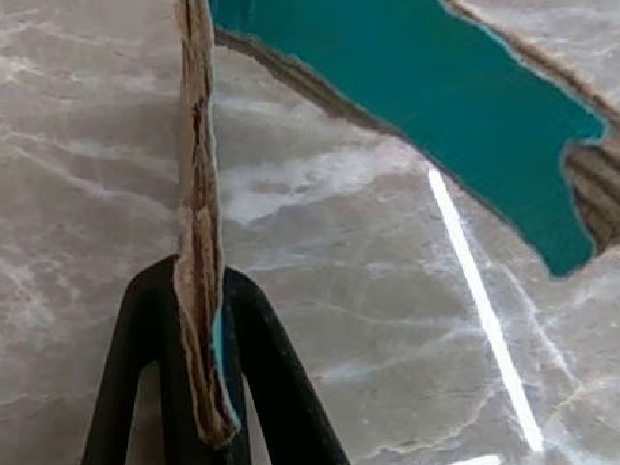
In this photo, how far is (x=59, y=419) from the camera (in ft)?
0.447

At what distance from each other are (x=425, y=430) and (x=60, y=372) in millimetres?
61

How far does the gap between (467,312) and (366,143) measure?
0.115 feet

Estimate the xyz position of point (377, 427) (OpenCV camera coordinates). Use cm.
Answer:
(1.0, 3.2, 14.9)

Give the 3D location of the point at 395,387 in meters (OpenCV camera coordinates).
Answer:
(0.013, 0.026, 0.153)

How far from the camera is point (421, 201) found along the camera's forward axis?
0.167 m

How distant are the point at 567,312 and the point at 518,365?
0.014 m

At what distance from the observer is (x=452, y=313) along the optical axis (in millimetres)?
160

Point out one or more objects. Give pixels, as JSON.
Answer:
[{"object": "trash scrap", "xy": [400, 58]}]

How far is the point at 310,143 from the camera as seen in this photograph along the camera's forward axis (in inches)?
6.56

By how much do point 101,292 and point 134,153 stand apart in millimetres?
26

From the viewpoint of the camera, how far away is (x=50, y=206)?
0.492 feet

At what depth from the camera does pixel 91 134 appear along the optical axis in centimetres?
15.7

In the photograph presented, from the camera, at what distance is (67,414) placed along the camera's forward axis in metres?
0.137

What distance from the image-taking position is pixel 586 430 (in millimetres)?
158
